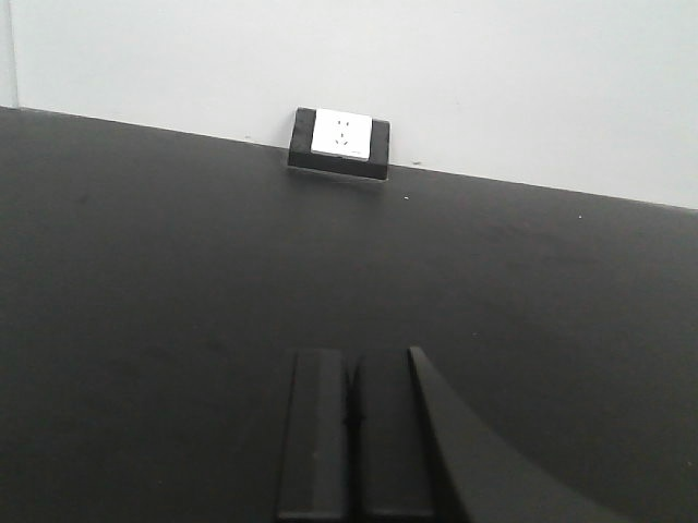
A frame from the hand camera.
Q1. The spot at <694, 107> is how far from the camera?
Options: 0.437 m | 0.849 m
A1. 0.849 m

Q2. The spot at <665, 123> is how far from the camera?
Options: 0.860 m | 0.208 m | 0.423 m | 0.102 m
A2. 0.860 m

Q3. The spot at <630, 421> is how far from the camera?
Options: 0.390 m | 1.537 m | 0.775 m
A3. 0.390 m

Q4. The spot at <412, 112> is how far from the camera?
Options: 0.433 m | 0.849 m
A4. 0.849 m

